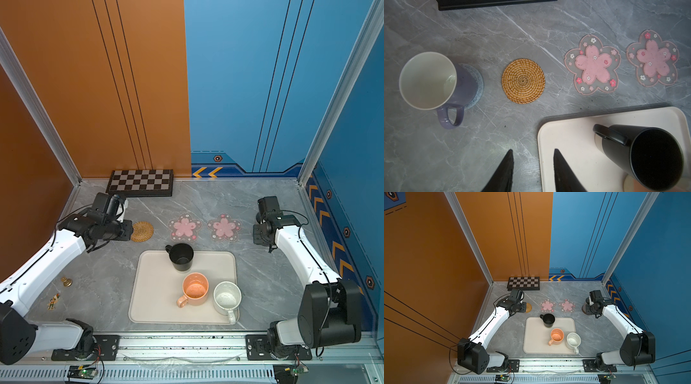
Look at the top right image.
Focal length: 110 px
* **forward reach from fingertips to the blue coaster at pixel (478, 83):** 184mm
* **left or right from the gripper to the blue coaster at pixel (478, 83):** left
